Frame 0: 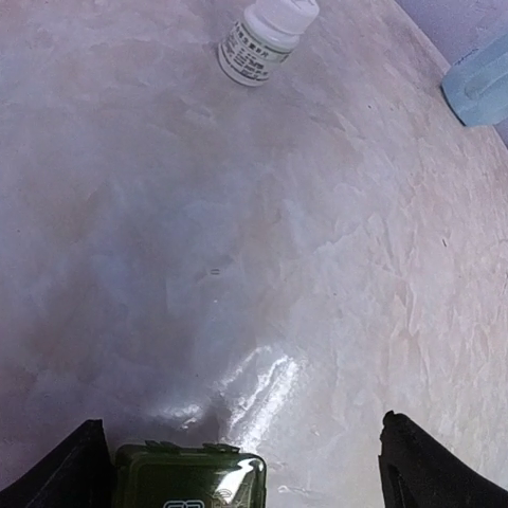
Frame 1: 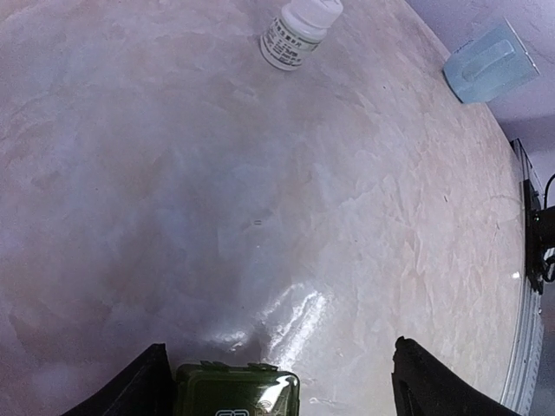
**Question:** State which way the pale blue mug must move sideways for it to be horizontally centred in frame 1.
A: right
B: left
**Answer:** B

